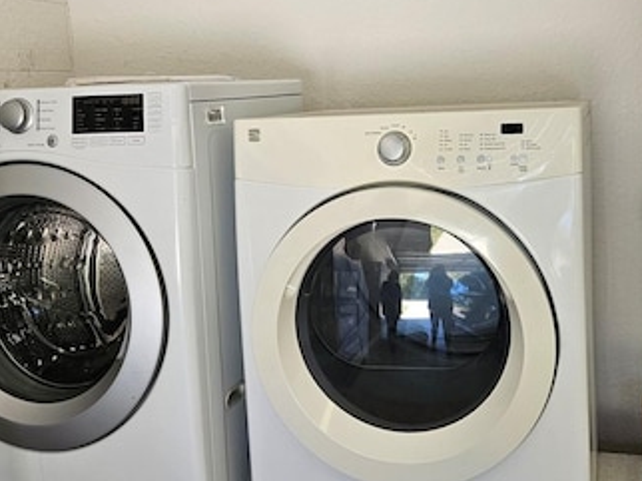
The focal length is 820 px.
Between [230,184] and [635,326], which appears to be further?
[635,326]

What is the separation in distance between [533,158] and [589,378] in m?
0.41

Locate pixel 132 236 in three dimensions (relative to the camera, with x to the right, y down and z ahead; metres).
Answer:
(-0.33, -0.01, 1.50)

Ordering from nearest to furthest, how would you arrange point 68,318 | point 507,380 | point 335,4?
point 507,380 → point 68,318 → point 335,4

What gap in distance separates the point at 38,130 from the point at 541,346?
971 millimetres

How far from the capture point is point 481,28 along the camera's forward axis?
198cm

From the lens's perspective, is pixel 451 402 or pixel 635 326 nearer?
pixel 451 402

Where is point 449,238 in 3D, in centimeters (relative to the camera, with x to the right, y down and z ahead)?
(23, 0, 147)

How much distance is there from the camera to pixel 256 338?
154 centimetres

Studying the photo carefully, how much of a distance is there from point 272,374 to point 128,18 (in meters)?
1.23

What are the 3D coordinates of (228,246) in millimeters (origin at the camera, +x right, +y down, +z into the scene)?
(-177, 9, 1616)

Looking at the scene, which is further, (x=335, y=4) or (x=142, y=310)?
(x=335, y=4)

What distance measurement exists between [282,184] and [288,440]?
479 millimetres

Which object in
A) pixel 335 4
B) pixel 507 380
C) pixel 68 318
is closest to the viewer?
pixel 507 380

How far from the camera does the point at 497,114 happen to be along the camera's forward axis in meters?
1.35

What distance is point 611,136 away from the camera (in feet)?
6.31

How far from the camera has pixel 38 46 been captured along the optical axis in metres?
2.23

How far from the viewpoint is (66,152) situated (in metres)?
1.51

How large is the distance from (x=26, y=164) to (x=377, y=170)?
0.65 m

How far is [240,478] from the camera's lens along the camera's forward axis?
1698 millimetres

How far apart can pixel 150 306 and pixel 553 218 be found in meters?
0.73

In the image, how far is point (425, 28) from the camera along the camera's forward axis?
203 cm

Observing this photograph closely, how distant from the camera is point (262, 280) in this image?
4.96 ft
